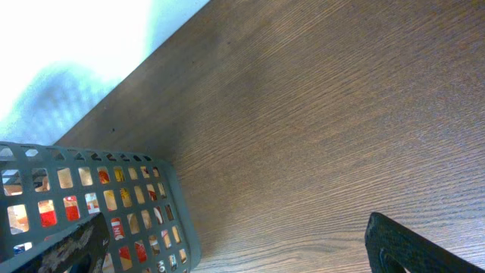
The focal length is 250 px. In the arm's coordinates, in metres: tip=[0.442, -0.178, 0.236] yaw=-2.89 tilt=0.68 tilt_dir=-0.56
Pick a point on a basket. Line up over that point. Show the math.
Basket: pixel (66, 183)
Going straight down, the gripper lands at: (335, 170)
Gap right in the image ≈ -0.261 m
Gap up in the image ≈ -0.011 m
Image right, in the arm's axes = (cos(yaw), sin(yaw)) = (cos(-2.89), sin(-2.89)) = (-0.969, -0.249)
Image up, in the arm's axes = (-sin(yaw), cos(yaw)) = (0.249, -0.969)
Move = gap right × image right + gap up × image up = -0.261 × (-0.969, -0.249) + (-0.011) × (0.249, -0.969) = (0.250, 0.076) m
Goal = tip + move = (0.442, -0.178) + (0.250, 0.076) = (0.692, -0.102) m
Distance to move = √(0.250² + 0.076²) = 0.261 m
Lined up before the move (within 0.02 m)? 0.261 ≥ 0.02, so no
